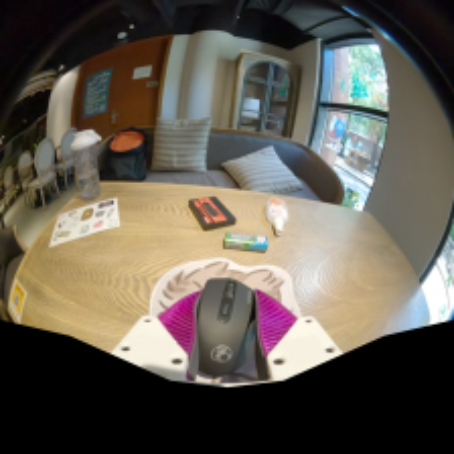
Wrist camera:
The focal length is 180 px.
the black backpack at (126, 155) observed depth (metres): 0.99
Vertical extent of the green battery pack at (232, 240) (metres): 0.02
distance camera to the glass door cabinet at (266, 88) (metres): 1.63
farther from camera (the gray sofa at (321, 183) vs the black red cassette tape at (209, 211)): gray sofa
